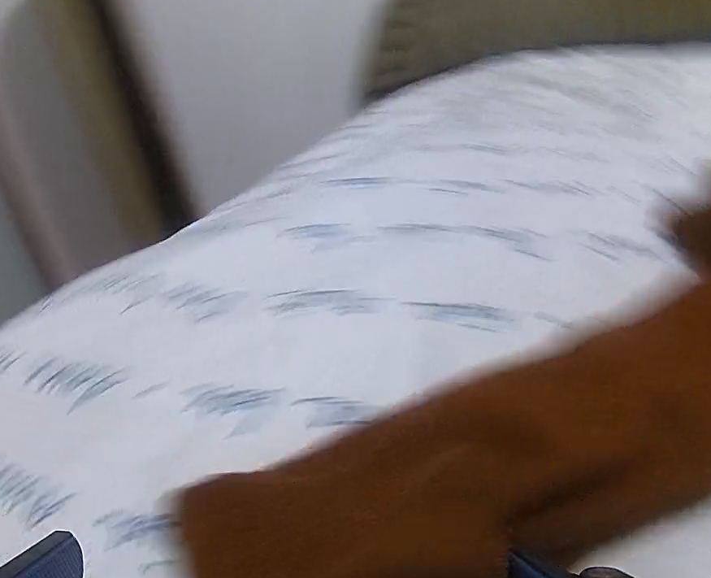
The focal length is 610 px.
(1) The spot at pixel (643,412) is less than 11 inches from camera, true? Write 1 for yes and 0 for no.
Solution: 1
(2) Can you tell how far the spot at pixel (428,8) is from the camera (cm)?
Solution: The depth is 116.4 centimetres.
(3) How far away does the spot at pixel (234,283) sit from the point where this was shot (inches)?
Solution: Roughly 11.4 inches from the viewpoint.
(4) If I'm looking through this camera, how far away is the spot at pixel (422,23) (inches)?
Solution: The camera is 46.1 inches from the spot at pixel (422,23).
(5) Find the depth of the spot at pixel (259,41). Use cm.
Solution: It's 114.7 centimetres away.
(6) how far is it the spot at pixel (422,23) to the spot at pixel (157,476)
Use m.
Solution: Just about 1.182 metres.
